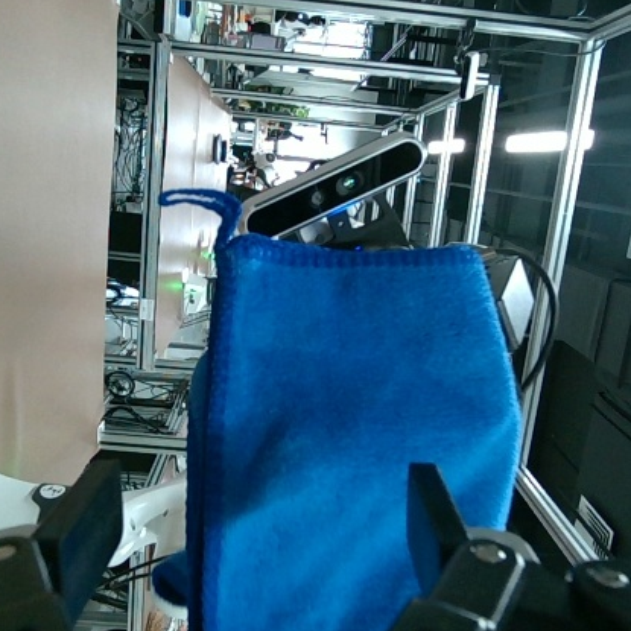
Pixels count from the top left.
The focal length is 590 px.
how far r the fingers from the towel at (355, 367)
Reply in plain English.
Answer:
approx 4.8 centimeters
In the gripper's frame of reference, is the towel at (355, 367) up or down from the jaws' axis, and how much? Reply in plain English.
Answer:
You'd move 3.5 centimeters up.
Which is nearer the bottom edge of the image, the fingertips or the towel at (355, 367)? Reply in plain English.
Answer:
The fingertips are nearer the bottom of the image than the towel at (355, 367).
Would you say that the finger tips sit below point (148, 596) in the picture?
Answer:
No.
